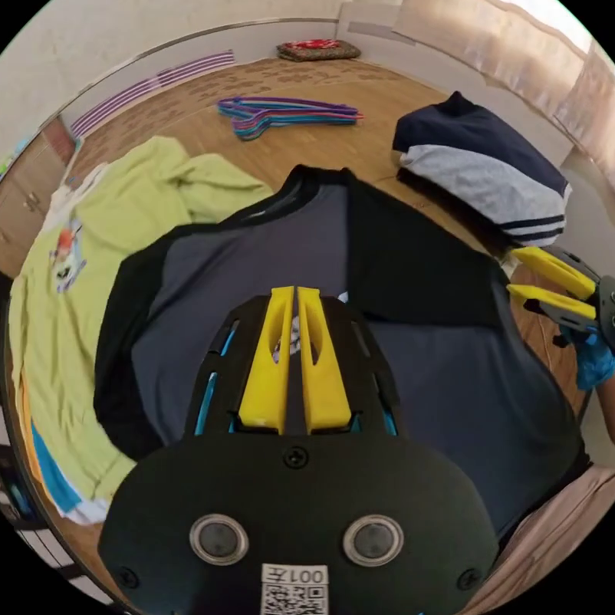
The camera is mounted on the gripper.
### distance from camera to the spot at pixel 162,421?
About 17.7 centimeters.

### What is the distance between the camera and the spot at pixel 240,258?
About 26.3 centimeters.

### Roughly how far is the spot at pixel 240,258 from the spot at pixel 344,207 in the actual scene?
About 18.1 centimeters.

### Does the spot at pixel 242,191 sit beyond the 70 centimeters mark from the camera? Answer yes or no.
No.

